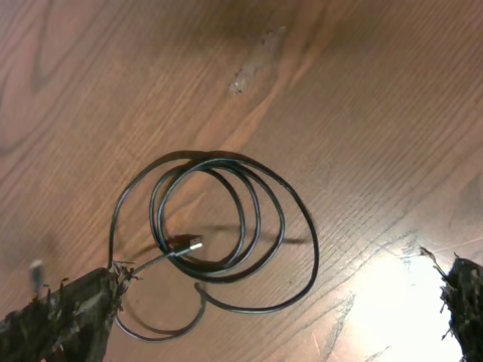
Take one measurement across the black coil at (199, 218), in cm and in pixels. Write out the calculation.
True size ≈ 17.7 cm
Opposite edges: (181, 151), (225, 309)
Size in pixels = √((225 - 181)² + (309 - 151)²) = 164 px
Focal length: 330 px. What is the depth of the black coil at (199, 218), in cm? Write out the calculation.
Depth = focal length · true size / size in pixels = 330 · 17.7 / 164 = 35.6 cm
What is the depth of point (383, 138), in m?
0.30
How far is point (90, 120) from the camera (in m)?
0.37
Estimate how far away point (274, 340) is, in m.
0.35
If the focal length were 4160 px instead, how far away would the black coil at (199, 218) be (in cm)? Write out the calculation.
Depth = focal length · true size / size in pixels = 4160 · 17.7 / 164 = 449.0 cm
